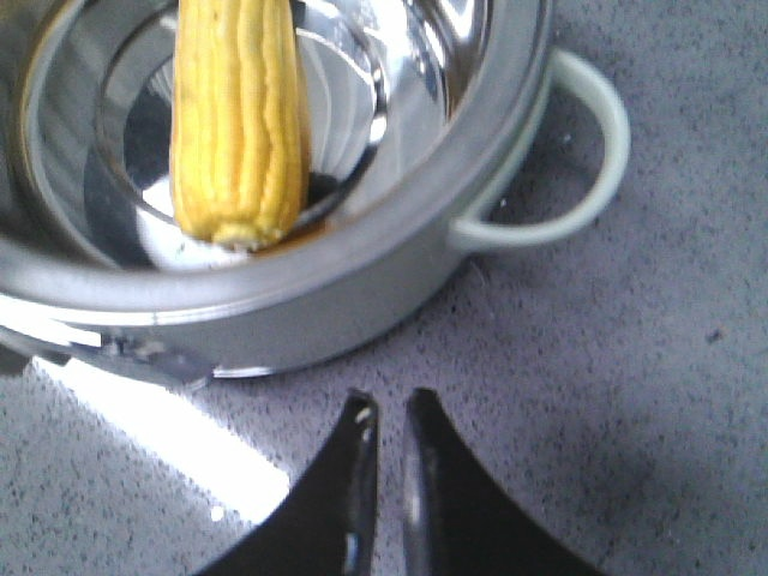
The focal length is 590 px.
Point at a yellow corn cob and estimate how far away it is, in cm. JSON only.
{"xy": [241, 114], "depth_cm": 20.9}
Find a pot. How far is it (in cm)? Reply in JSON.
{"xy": [406, 186], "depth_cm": 16.6}
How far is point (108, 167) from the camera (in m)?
0.26
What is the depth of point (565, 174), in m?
0.31
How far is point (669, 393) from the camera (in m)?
0.28
